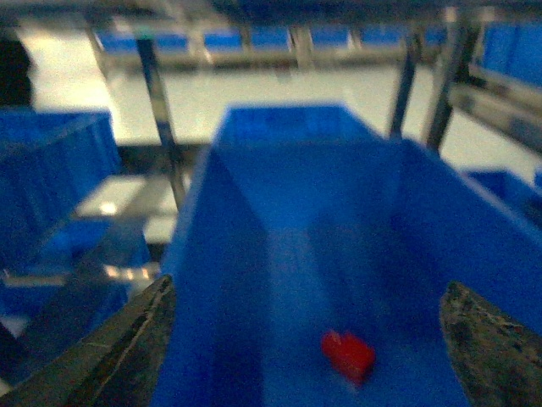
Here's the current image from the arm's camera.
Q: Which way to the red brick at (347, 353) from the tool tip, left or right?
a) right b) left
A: a
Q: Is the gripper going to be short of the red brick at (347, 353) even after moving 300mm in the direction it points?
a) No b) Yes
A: a
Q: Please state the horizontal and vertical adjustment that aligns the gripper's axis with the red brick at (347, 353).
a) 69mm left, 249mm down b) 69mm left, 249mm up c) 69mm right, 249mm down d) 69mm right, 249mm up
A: c
